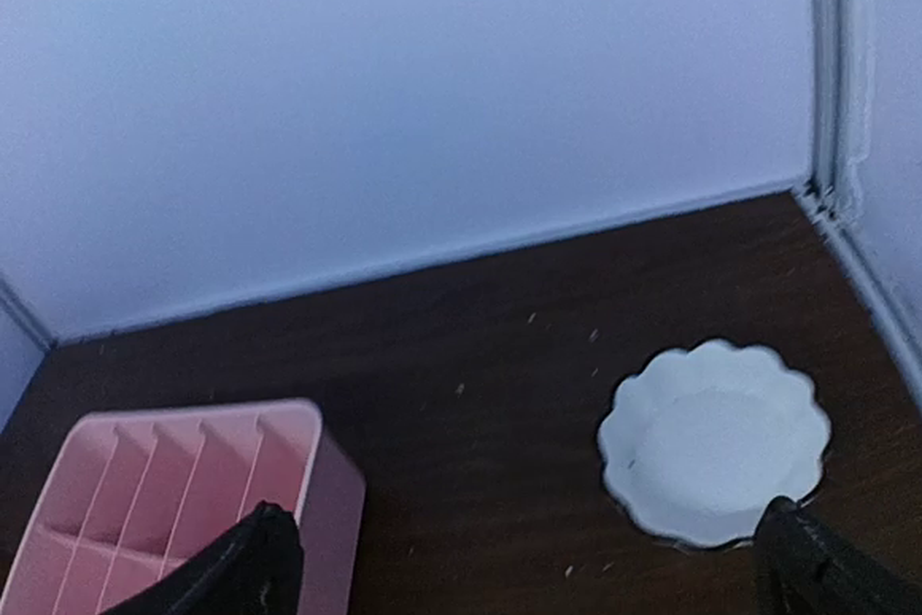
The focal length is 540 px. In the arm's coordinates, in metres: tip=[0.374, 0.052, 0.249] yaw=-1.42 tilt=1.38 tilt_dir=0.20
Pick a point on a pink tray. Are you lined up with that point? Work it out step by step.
Pink tray: pixel (143, 487)
Where the gripper would land if it went straight down: below the image
Error right in the image ≈ -0.366 m
Error up in the image ≈ 0.126 m
Image right, in the arm's axes = (cos(yaw), sin(yaw)) = (cos(-1.42), sin(-1.42)) = (0.150, -0.989)
Image up, in the arm's axes = (-sin(yaw), cos(yaw)) = (0.989, 0.150)
Move = error right × image right + error up × image up = -0.366 × (0.150, -0.989) + 0.126 × (0.989, 0.150) = (0.070, 0.381) m
Goal = tip + move = (0.374, 0.052) + (0.070, 0.381) = (0.444, 0.433) m
Distance to move = √(0.070² + 0.381²) = 0.387 m
Lined up (within 0.02 m)? 0.387 ≥ 0.02, so no
